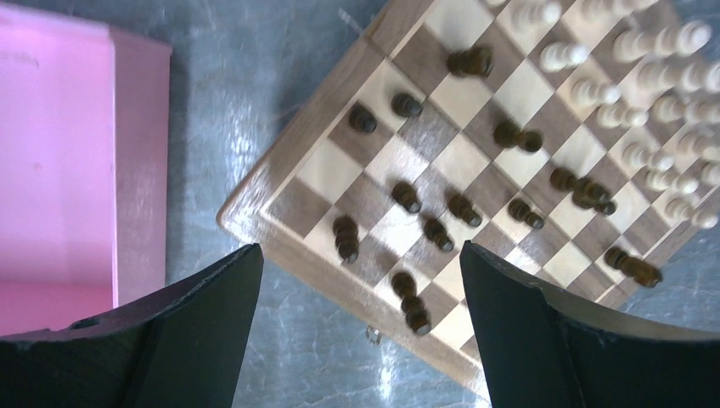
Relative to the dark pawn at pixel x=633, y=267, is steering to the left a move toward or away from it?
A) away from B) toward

A

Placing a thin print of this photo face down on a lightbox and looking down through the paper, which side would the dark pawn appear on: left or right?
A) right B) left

B

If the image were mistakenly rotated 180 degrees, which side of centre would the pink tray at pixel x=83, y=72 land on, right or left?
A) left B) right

B

